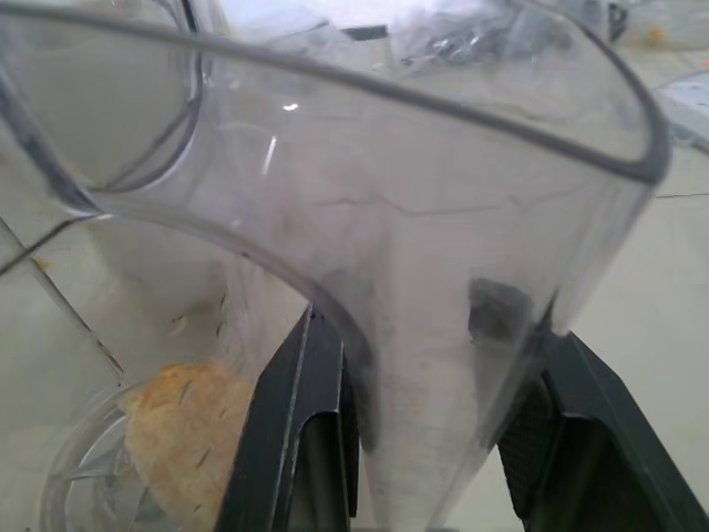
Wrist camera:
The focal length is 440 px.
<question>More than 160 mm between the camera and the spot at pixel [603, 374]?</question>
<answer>No.</answer>
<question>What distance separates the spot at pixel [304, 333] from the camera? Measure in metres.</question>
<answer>0.073 m.</answer>
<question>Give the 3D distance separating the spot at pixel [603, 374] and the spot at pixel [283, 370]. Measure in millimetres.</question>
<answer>49 mm.</answer>
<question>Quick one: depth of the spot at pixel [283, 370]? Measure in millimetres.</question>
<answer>67 mm.</answer>
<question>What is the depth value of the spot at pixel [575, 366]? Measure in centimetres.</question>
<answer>6.8 cm.</answer>
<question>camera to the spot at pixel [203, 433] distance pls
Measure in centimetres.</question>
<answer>12.0 cm.</answer>
